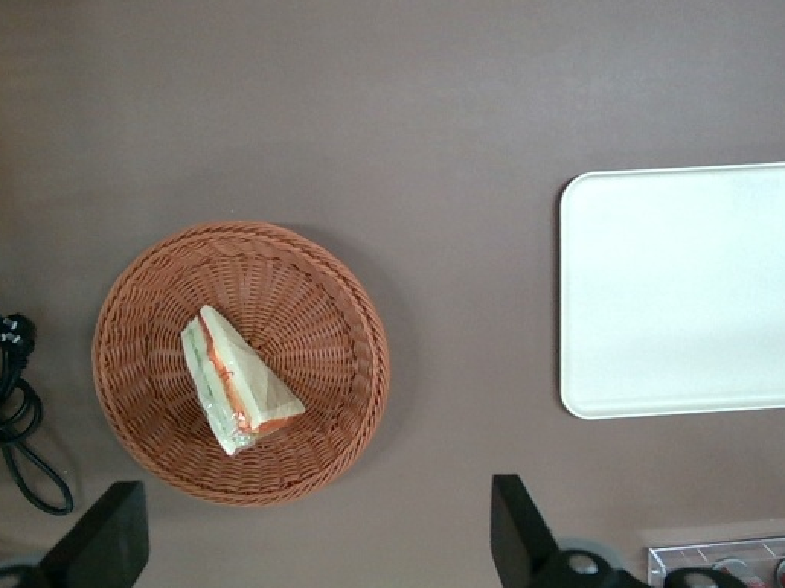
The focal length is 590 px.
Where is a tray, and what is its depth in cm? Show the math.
Pixel: (720, 290)
Edge pixels: (713, 167), (726, 410)
Apparent size = sqrt((726 - 713)^2 + (410 - 167)^2) = 243 px
True size: about 26.7 cm
Distance = focal length * true size / apparent size = 590 * 26.7 / 243 = 64.8 cm
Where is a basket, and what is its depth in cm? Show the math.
Pixel: (310, 299)
Edge pixels: (93, 364), (387, 364)
Apparent size = 387 - 93 = 294 px
True size: about 28.8 cm
Distance = focal length * true size / apparent size = 590 * 28.8 / 294 = 57.8 cm
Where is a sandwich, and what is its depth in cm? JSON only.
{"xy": [237, 387], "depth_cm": 53.6}
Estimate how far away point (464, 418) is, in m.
0.652
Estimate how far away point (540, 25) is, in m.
0.579
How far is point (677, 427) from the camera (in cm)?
65.6
